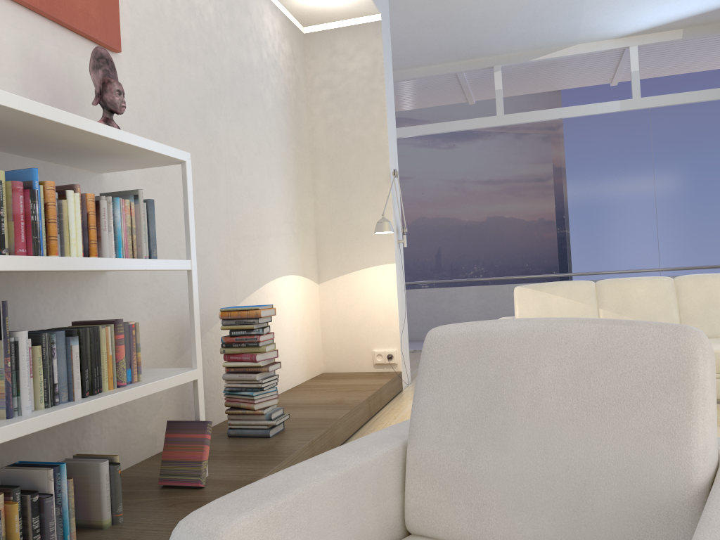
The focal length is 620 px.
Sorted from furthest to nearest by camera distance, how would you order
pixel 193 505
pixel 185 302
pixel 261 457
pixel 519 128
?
pixel 519 128 > pixel 185 302 > pixel 261 457 > pixel 193 505

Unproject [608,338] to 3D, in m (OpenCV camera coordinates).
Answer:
(0.51, 0.14, 1.29)

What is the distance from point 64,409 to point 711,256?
7062mm

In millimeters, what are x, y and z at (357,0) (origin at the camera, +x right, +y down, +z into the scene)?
(-20, -2194, 5073)

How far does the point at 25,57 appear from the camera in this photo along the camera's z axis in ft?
7.98

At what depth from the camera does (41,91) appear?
2500mm

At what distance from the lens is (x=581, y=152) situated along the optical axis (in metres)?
7.37

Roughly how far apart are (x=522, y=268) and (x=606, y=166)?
6.62 m

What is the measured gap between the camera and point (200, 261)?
3611mm

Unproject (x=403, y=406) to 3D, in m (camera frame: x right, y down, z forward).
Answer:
(0.33, 1.02, 4.66)

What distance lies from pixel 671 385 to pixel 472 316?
7701 mm

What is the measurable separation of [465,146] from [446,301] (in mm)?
5447

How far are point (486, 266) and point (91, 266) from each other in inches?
469

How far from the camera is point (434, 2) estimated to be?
599 centimetres

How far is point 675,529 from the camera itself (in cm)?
111

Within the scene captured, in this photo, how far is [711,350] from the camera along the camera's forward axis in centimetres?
126

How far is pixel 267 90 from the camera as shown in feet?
15.4

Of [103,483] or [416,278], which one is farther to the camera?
[416,278]

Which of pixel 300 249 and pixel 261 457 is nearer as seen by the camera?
pixel 261 457

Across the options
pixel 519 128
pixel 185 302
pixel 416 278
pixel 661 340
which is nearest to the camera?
pixel 661 340

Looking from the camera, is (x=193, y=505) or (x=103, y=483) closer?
(x=103, y=483)

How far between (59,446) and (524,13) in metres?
5.87

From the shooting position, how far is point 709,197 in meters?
7.01
